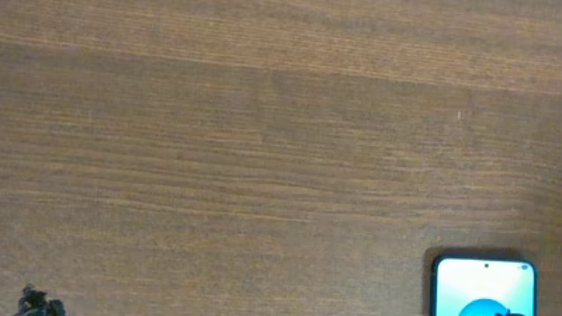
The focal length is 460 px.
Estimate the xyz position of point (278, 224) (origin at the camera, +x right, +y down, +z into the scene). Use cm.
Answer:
(-0.1, 4.6, 31.5)

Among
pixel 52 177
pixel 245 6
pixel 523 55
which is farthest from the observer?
pixel 523 55

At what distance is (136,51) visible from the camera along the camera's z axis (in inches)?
12.59

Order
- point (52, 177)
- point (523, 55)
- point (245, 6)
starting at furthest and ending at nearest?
point (523, 55) → point (245, 6) → point (52, 177)

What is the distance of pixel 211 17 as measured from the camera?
32.9 cm

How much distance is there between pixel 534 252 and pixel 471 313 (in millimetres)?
71

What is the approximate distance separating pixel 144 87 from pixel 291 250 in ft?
0.496

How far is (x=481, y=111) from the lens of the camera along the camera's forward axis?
1.130 feet

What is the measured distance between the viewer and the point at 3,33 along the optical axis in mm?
311

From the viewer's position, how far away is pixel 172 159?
312mm

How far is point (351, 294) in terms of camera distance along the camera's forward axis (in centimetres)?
31.3

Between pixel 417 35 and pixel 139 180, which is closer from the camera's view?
pixel 139 180

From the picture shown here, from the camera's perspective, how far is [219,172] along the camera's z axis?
315 mm

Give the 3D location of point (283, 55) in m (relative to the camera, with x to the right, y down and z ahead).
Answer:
(0.002, -0.074, 0.332)

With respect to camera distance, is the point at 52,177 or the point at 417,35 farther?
the point at 417,35

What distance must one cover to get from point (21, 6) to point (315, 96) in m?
0.211

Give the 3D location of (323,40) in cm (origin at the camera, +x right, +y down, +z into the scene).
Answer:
(3.2, -8.6, 33.7)

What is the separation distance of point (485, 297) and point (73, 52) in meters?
0.332

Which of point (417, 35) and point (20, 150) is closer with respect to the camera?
point (20, 150)

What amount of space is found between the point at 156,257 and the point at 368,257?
145mm

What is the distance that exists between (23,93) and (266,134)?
0.540ft

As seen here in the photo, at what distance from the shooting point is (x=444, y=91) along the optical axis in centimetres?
34.3

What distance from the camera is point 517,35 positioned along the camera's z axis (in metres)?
0.357
